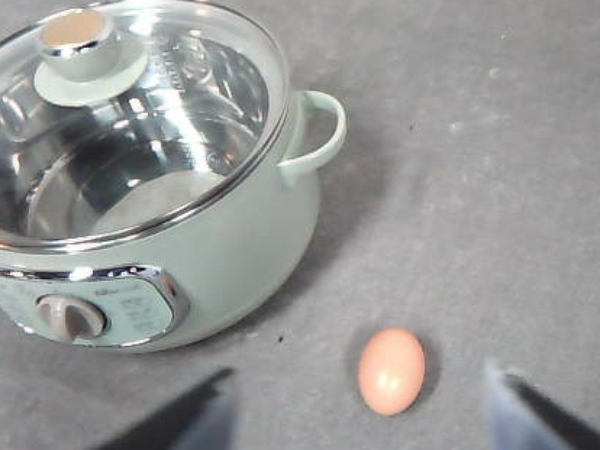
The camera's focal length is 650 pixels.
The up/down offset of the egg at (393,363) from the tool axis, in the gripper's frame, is 5.5 in down.
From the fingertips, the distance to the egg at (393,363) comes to 11.1 in.
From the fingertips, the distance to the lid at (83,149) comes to 17.6 in.
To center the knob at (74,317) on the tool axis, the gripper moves 6.9 in left and 4.0 in down.
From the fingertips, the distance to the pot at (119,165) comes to 17.7 in.
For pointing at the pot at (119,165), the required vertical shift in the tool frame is down.
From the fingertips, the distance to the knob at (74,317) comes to 12.1 in.
